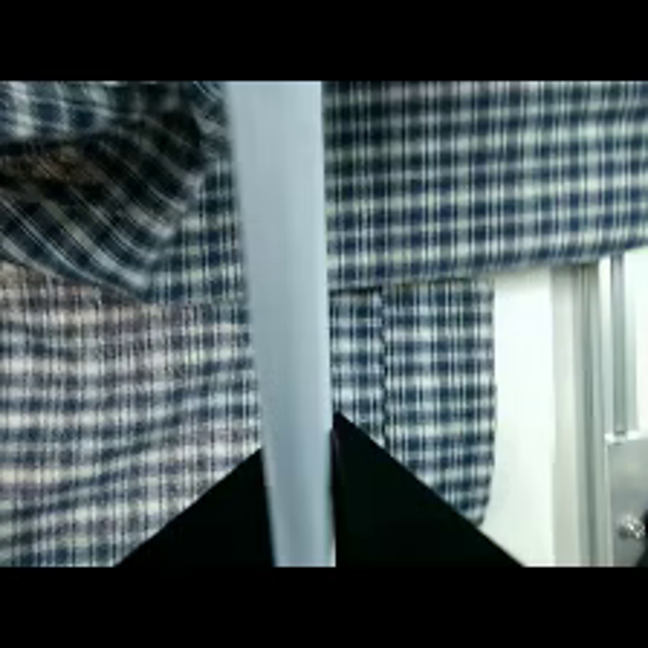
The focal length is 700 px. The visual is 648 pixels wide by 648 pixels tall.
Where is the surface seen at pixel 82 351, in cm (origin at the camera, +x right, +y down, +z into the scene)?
(-8.7, 0.6, 27.5)

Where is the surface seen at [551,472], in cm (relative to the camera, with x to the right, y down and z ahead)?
(11.8, 6.5, 32.9)

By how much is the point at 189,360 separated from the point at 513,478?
0.527 feet

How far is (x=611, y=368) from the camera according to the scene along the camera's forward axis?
296mm

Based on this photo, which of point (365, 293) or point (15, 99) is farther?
point (365, 293)

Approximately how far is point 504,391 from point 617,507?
0.085 metres

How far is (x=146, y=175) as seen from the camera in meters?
0.254

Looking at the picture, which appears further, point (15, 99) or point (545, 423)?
point (545, 423)

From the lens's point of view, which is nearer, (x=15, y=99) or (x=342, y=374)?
(x=15, y=99)

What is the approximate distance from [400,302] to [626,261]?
9.7cm

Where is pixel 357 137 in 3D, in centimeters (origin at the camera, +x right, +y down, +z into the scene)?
(2.2, -8.0, 28.2)

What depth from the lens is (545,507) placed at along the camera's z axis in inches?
13.01

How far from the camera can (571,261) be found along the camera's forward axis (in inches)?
11.58

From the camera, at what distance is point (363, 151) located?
0.283 metres

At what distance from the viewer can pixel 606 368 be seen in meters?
0.295

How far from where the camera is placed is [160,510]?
0.287m

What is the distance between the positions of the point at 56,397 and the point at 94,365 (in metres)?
0.019

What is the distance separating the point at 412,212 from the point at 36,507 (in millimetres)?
193

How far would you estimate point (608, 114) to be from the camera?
0.912 feet

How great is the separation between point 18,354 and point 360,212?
0.483 feet

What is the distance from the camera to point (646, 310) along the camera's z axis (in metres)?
0.297
